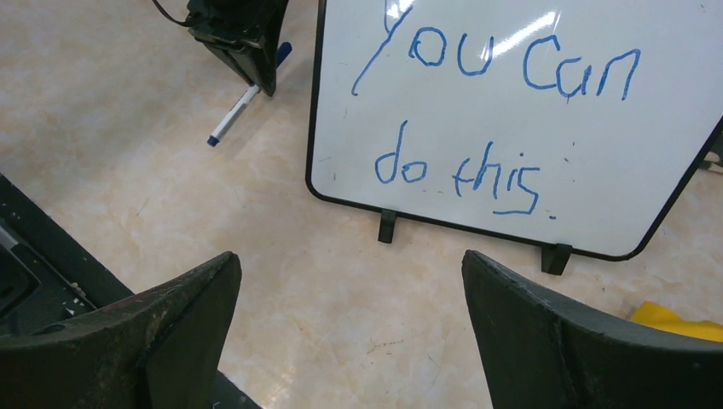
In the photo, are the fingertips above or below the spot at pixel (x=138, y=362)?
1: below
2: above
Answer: 2
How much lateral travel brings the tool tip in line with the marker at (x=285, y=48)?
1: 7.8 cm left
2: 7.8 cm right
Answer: 1
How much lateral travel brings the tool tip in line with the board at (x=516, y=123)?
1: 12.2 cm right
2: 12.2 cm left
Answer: 1
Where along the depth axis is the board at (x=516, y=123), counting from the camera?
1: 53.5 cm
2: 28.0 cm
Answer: 2
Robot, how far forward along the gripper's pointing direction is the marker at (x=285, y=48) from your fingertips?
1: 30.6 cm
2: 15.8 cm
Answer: 1
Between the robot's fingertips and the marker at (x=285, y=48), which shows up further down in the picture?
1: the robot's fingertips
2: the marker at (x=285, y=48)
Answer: 1
